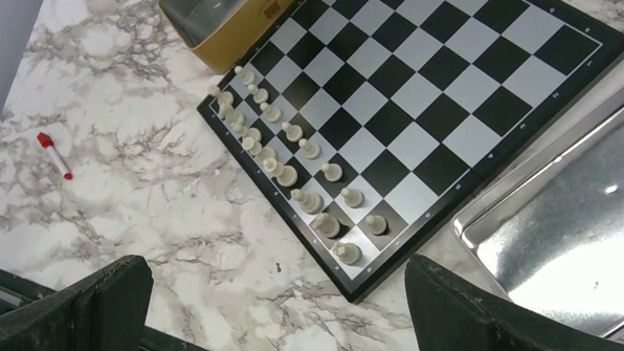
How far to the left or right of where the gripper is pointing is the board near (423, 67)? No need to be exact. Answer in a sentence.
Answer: The left-right offset of the board with respect to the end effector is 12 cm to the right.
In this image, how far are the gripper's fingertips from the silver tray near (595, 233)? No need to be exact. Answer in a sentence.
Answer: Measured from the fingertips, the silver tray near (595, 233) is 27 cm away.
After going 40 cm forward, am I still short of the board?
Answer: No
